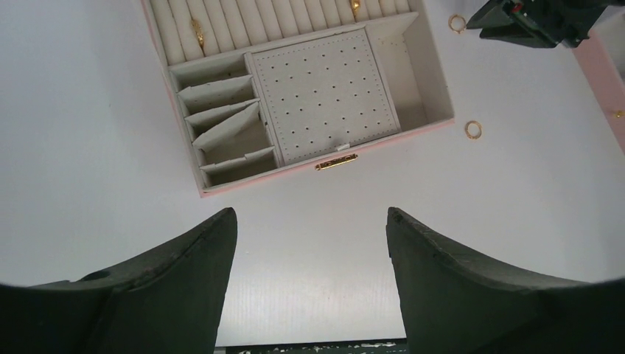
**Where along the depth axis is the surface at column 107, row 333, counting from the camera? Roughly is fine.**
58 millimeters.

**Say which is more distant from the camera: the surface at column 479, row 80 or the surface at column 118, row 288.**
The surface at column 479, row 80.

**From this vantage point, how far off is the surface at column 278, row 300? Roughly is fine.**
330 millimeters.

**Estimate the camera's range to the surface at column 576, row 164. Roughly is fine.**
396 millimeters.

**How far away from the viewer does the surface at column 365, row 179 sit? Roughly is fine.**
348 millimeters.

